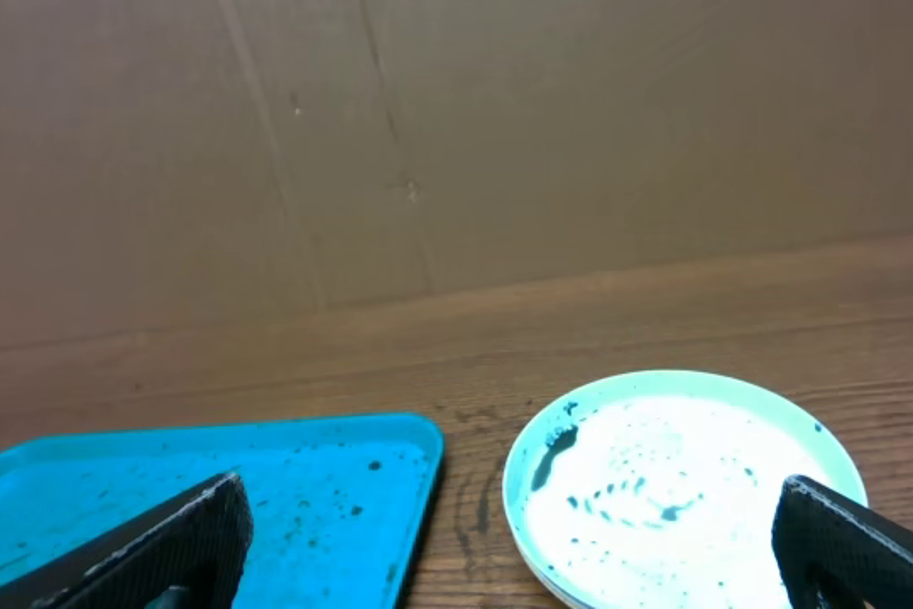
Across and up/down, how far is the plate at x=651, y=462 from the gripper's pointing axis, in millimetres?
right by 84mm / down by 152mm
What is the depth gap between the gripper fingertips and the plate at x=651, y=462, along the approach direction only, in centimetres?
approximately 18.7cm
